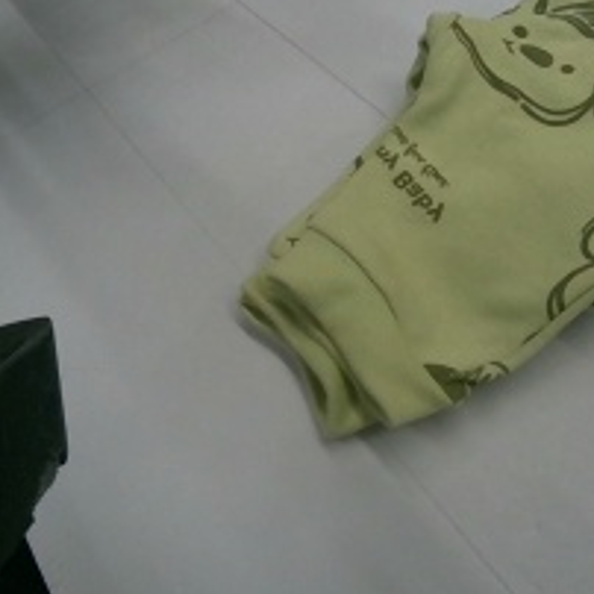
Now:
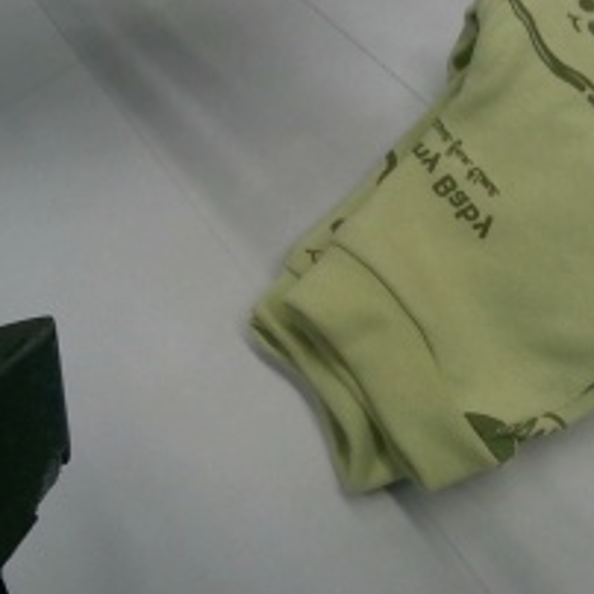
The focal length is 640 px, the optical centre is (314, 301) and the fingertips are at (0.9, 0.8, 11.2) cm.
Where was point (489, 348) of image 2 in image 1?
[443, 310]
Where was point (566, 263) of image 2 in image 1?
[505, 238]
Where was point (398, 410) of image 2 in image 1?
[366, 360]
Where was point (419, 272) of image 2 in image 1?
[382, 249]
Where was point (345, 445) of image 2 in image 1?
[322, 398]
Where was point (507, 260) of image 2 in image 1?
[456, 238]
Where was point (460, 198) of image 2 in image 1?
[416, 189]
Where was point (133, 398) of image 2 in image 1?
[135, 372]
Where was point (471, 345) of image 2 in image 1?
[428, 309]
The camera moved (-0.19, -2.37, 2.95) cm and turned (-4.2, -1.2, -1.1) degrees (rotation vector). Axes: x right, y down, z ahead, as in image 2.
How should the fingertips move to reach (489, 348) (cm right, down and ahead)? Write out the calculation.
Same point in image 1: (443, 310)
Lens distortion: small
With the camera's turn undone = (443, 310) rotated by (4.2, 1.2, 1.1) degrees = (457, 266)
Shift in y = 266 - 348 = -82 px
Pixels from centre = 266 - 301 = -35 px
Depth = (focal length × move down - pixels from centre × move ahead) / shift = (640 × (-2.37) - (-35) × 2.95) / (-82) = (-1516.8 - (-103.25)) / (-82) = -1413.55 / (-82) = 17.2 cm
Right of the camera = (x - centre x) × depth / focal length = (489 - 314) × 17.2 / 640 = 4.7 cm
Down from the camera = (y - centre y) × depth / focal length = (348 - 301) × 17.2 / 640 = 1.3 cm
From the fingertips = (right, down, depth) - fingertips = (4.7, 1.3, 17.2) - (0.9, 0.8, 11.2) = (3.8, 0.5, 6.0) cm
Between the fingers? no
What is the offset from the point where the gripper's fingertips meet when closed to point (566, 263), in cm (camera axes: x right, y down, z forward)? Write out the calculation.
Same point in image 1: (505, 238)
Lens distortion: small
With the camera's turn undone = (505, 238) rotated by (4.2, 1.2, 1.1) degrees = (523, 194)
Shift in y = 194 - 263 = -69 px
Pixels from centre = 194 - 301 = -107 px
Depth = (focal length × move down - pixels from centre × move ahead) / shift = (640 × (-2.37) - (-107) × 2.95) / (-69) = (-1516.8 - (-315.65)) / (-69) = -1201.15 / (-69) = 17.4 cm
Right of the camera = (x - centre x) × depth / focal length = (566 - 314) × 17.4 / 640 = 6.9 cm
Down from the camera = (y - centre y) × depth / focal length = (263 - 301) × 17.4 / 640 = -1.0 cm
From the fingertips = (right, down, depth) - fingertips = (6.9, -1.0, 17.4) - (0.9, 0.8, 11.2) = (6.0, -1.8, 6.2) cm
Between the fingers? no
